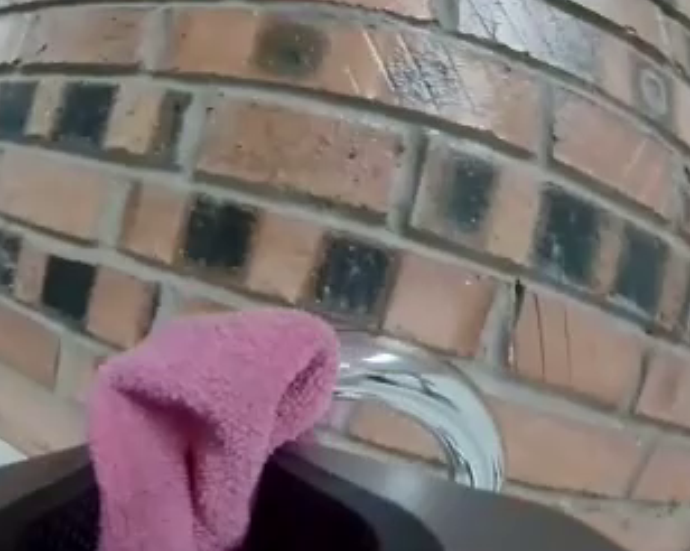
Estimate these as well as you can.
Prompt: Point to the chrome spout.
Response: (x=435, y=395)

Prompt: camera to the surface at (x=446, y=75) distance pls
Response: approx. 184mm

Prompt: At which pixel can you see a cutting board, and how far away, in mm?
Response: I'd need a view that shows the cutting board, and this one doesn't.

